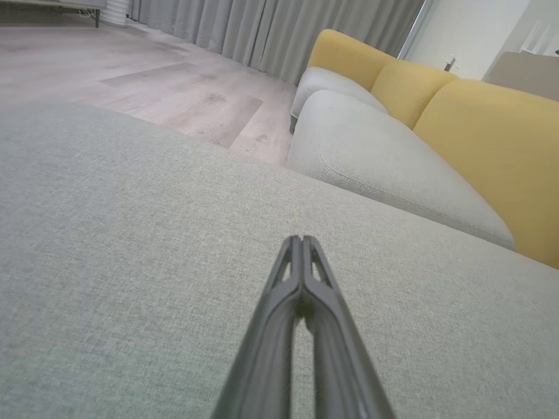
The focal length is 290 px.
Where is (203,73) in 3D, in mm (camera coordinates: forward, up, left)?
(2288, 1059, 589)

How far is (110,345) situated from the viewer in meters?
0.143

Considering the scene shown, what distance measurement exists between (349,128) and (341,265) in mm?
659

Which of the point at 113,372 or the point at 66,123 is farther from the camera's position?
the point at 66,123

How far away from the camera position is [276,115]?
6.677 ft

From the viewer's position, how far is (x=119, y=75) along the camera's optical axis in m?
1.605

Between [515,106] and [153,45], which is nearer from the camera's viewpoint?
[515,106]

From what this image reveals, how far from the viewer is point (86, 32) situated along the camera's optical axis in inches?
82.77

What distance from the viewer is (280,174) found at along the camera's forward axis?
38.3cm

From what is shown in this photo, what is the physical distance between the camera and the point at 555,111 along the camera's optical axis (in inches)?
29.60

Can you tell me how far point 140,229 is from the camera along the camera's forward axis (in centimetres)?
21.1

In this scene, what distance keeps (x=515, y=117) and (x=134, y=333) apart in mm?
1149

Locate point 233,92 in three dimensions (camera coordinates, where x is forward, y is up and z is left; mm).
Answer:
(2138, 858, 336)

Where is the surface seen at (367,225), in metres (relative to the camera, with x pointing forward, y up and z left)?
(0.323, -0.018, -0.102)

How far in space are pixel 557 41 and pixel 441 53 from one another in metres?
0.848

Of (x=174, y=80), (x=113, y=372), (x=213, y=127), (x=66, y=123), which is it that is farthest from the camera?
(x=174, y=80)

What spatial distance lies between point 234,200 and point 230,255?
79mm

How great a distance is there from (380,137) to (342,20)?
2910 mm

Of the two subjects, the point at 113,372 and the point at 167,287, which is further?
the point at 167,287

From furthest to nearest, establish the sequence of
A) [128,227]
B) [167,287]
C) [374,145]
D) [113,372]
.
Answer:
[374,145]
[128,227]
[167,287]
[113,372]

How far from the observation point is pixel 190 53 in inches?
108.16

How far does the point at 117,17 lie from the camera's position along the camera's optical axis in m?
2.623

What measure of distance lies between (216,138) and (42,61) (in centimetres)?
91.3
